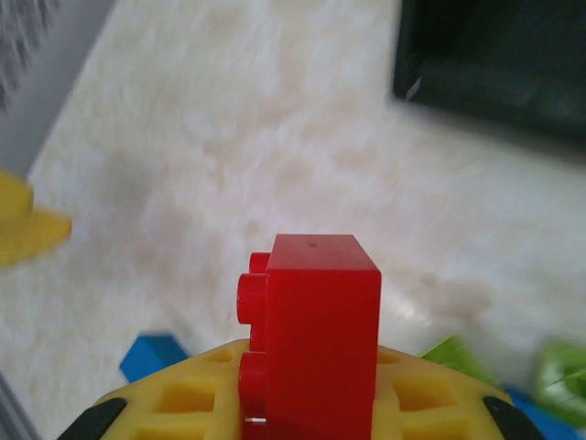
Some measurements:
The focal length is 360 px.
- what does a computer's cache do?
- it keeps recently or often used data close at hand so the computer can get to it faster.
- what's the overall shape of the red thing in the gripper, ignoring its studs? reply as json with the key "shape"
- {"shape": "rectangular block"}
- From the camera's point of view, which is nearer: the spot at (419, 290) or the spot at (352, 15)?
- The spot at (419, 290)
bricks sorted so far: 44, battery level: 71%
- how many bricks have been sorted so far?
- 44 bricks have been sorted so far.
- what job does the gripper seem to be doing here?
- picking up toy bricks
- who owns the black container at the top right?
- i can't tell who owns it from the photo.
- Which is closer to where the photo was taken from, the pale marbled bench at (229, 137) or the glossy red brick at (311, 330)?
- The glossy red brick
